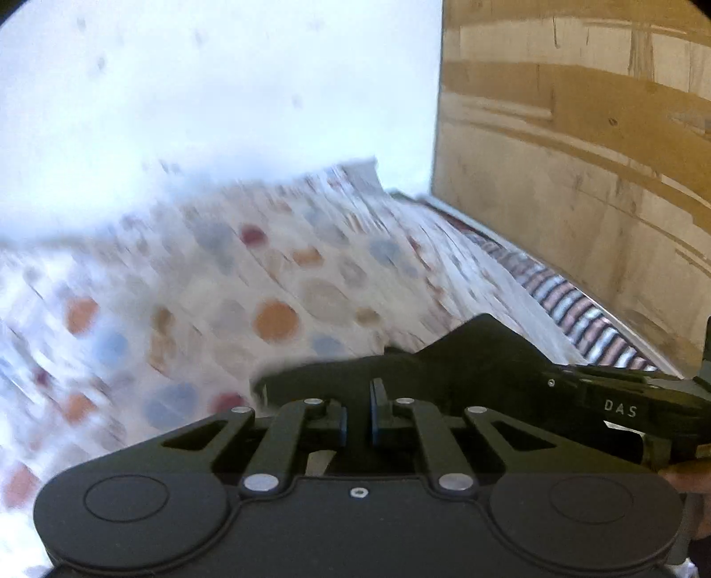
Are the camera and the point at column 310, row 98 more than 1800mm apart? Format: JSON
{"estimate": false}
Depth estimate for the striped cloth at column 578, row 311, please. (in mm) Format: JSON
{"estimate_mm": 558}
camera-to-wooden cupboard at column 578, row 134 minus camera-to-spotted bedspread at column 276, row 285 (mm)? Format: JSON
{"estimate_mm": 210}
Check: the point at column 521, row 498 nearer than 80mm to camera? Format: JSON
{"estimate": true}
